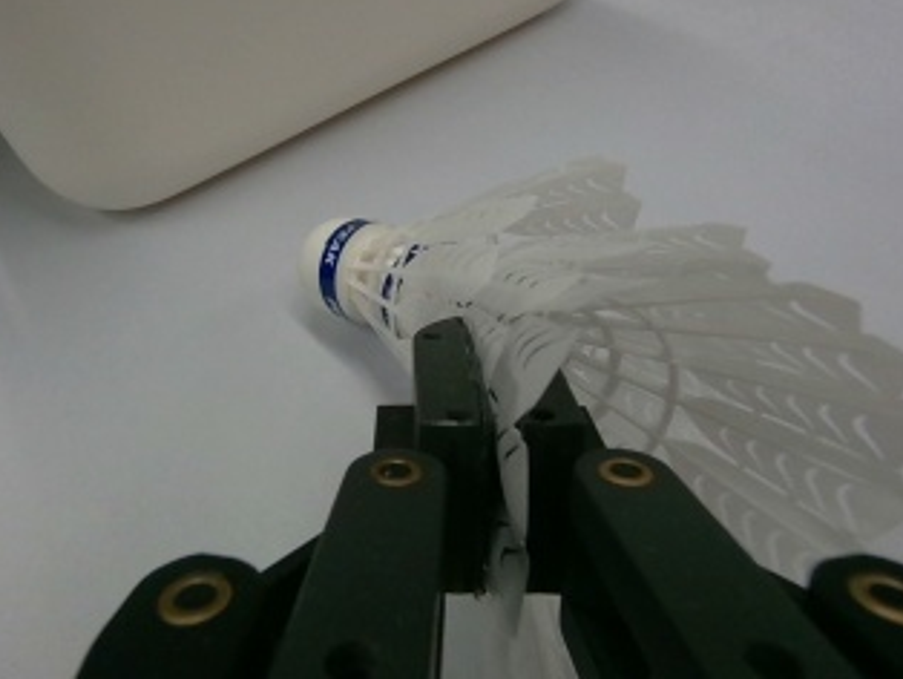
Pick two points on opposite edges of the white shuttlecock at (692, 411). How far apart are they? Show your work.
Actual size ≈ 13.2 cm
Opposite edges: (337, 222), (898, 522)
Apparent size = √((898 - 337)² + (522 - 222)²) = 636 px
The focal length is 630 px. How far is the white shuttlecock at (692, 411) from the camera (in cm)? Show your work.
Depth = focal length × actual size / apparent size = 630 × 13.2 / 636 = 13.1 cm
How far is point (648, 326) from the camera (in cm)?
13.5
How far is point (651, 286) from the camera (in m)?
0.137
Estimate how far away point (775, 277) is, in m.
0.166
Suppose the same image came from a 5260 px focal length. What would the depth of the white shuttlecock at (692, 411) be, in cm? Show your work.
Depth = focal length × actual size / apparent size = 5260 × 13.2 / 636 = 109.2 cm
